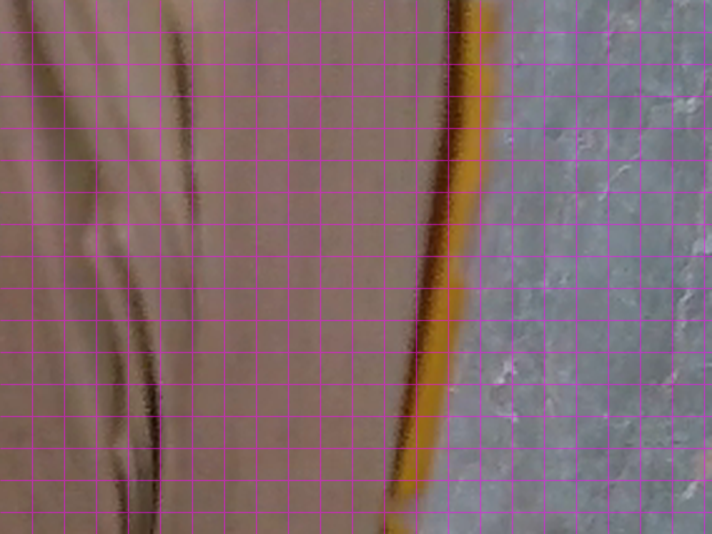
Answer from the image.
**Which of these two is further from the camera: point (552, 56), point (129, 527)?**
point (552, 56)

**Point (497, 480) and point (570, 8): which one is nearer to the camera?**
point (570, 8)

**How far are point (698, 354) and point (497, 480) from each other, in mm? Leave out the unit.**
167

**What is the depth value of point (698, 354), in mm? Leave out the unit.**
378

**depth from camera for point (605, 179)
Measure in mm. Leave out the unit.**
407

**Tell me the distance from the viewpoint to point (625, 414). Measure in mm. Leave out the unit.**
418

